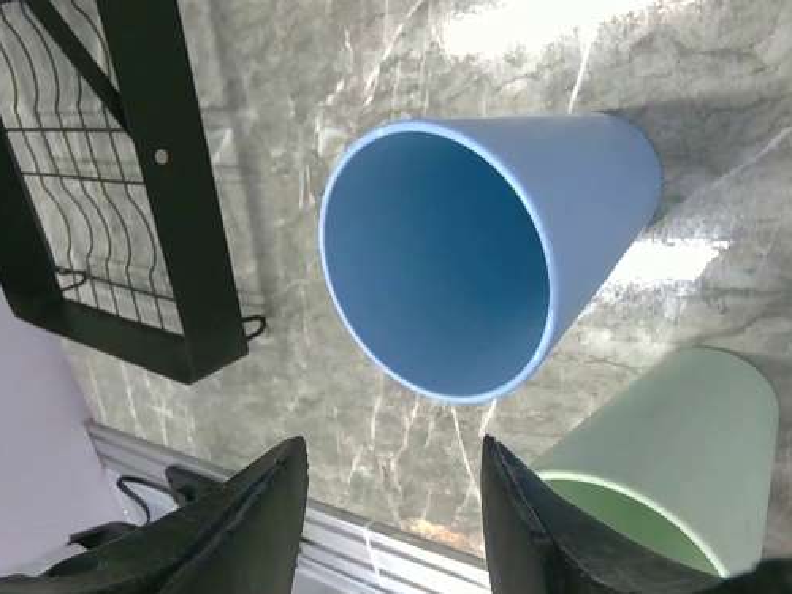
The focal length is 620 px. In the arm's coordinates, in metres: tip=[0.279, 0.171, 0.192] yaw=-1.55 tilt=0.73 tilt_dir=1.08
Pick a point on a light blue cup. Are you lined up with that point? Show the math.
Light blue cup: pixel (450, 262)
Spot straight below the gripper: (525, 351)
Error right in the image ≈ -0.057 m
Error up in the image ≈ 0.003 m
Image right, in the arm's axes = (cos(yaw), sin(yaw)) = (cos(-1.55), sin(-1.55)) = (0.021, -1.000)
Image up, in the arm's axes = (-sin(yaw), cos(yaw)) = (1.000, 0.021)
Move = error right × image right + error up × image up = -0.057 × (0.021, -1.000) + 0.003 × (1.000, 0.021) = (0.002, 0.057) m
Goal = tip + move = (0.279, 0.171) + (0.002, 0.057) = (0.281, 0.228) m
Length of the move = √(0.002² + 0.057²) = 0.057 m
Lined up (within 0.02 m)? 0.057 ≥ 0.02, so no
